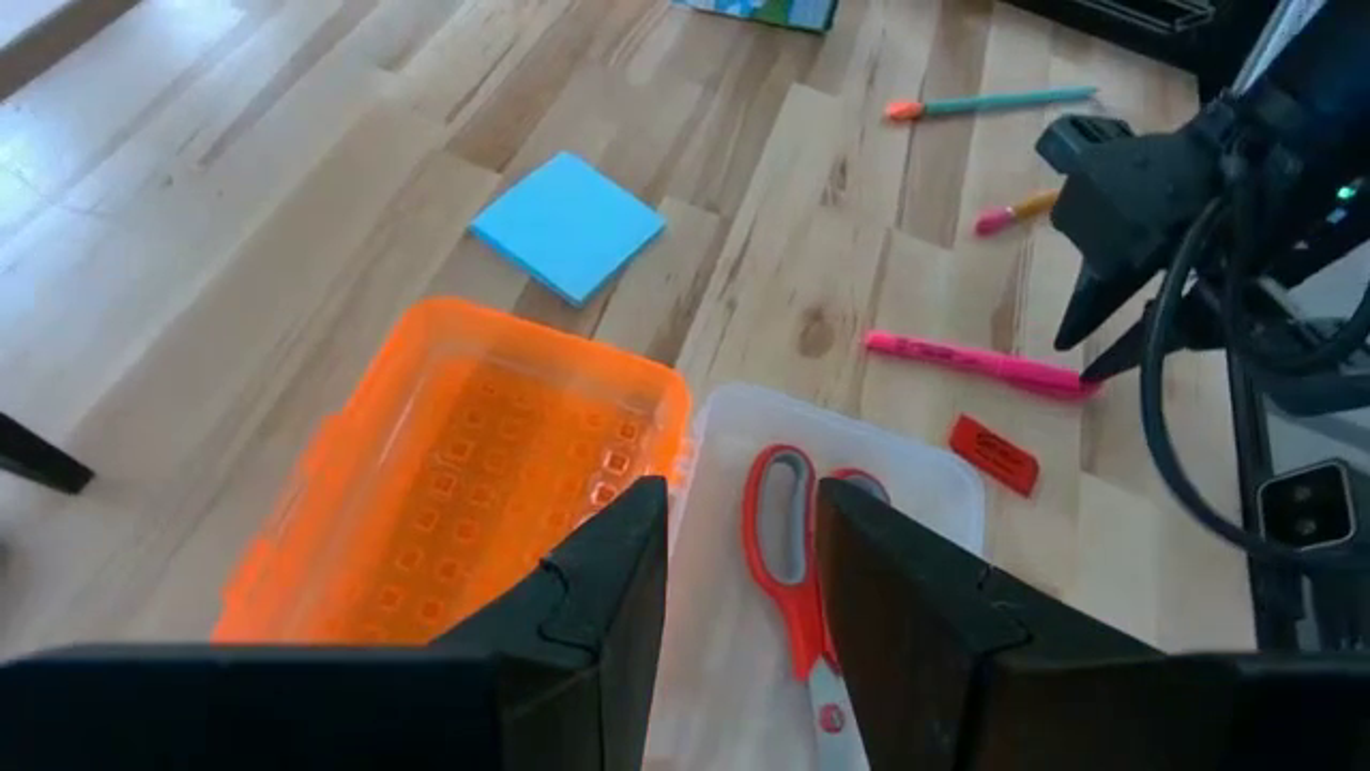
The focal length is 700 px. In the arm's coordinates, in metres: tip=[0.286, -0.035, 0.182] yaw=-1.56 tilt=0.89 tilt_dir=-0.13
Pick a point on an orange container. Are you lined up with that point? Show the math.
Orange container: pixel (506, 420)
Where the gripper would land if lowered vertically: (632, 687)
Offset right in the image: about -0.064 m
Offset up in the image: about 0.114 m
Image right, in the arm's axes = (cos(yaw), sin(yaw)) = (cos(-1.56), sin(-1.56)) = (0.011, -1.000)
Image up, in the arm's axes = (-sin(yaw), cos(yaw)) = (1.000, 0.011)
Move = offset right * image right + offset up * image up = -0.064 * (0.011, -1.000) + 0.114 * (1.000, 0.011) = (0.113, 0.065) m
Goal = tip + move = (0.286, -0.035) + (0.113, 0.065) = (0.399, 0.030) m
Length of the move = sqrt(0.113^2 + 0.065^2) = 0.130 m
Lined up (within 0.02 m)? 0.130 >= 0.02, so no
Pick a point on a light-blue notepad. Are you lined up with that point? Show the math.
Light-blue notepad: pixel (568, 223)
Where the gripper would land if lowered vertically: (632, 687)
Offset right in the image: about -0.045 m
Offset up in the image: about 0.236 m
Image right, in the arm's axes = (cos(yaw), sin(yaw)) = (cos(-1.56), sin(-1.56)) = (0.011, -1.000)
Image up, in the arm's axes = (-sin(yaw), cos(yaw)) = (1.000, 0.011)
Move = offset right * image right + offset up * image up = -0.045 * (0.011, -1.000) + 0.236 * (1.000, 0.011) = (0.236, 0.048) m
Goal = tip + move = (0.286, -0.035) + (0.236, 0.048) = (0.522, 0.013) m
Length of the move = sqrt(0.236^2 + 0.048^2) = 0.241 m
Lined up (within 0.02 m)? 0.241 >= 0.02, so no
